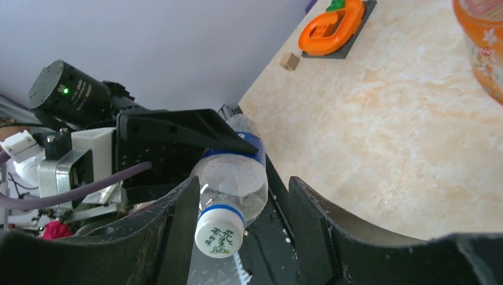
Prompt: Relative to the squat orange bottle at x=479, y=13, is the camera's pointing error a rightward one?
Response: no

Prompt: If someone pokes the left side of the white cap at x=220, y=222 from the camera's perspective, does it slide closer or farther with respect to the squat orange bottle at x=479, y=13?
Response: closer

